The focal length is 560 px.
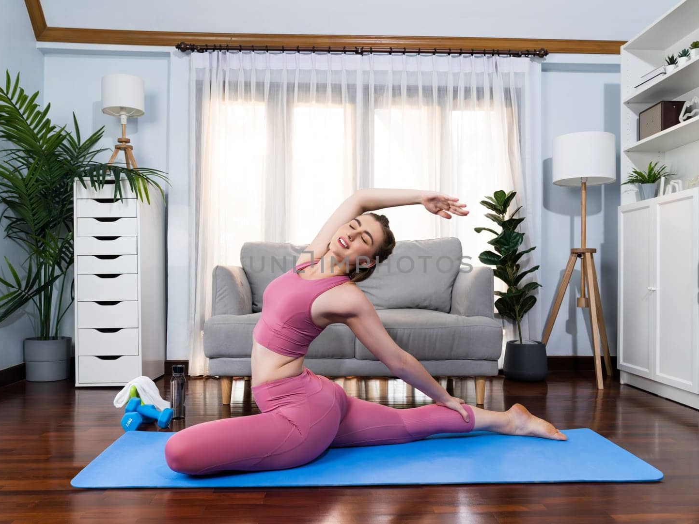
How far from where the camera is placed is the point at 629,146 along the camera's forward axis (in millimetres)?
3570

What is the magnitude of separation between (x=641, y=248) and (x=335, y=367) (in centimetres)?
196

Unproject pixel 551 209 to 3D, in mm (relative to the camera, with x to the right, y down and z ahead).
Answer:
(1535, -397, 4215)

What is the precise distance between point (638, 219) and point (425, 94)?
67.7 inches

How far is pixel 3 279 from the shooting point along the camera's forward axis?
3543 millimetres

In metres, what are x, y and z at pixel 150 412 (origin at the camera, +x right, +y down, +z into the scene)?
(-0.89, 0.67, 2.49)

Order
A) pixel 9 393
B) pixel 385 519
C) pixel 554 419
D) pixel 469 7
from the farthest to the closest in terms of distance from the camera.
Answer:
pixel 469 7 > pixel 9 393 > pixel 554 419 > pixel 385 519

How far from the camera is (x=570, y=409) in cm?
280

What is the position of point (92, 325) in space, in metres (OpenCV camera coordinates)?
(-1.57, 0.39, 3.44)

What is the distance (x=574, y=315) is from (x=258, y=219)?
2.46 meters

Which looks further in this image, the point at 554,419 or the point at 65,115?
the point at 65,115

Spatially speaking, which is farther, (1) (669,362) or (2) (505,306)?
(2) (505,306)

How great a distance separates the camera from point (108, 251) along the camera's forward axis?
3.49 m

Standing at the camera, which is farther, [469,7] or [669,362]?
[469,7]

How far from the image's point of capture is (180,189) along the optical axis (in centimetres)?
408

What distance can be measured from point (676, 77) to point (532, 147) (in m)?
1.08

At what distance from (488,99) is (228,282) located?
2.33 m

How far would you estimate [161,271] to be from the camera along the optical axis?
13.1 feet

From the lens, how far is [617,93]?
4253mm

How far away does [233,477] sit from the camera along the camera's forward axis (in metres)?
1.79

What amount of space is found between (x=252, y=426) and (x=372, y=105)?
114 inches

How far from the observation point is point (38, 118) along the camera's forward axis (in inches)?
152

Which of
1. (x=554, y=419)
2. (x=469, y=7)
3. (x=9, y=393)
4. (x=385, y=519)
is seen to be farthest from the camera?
(x=469, y=7)
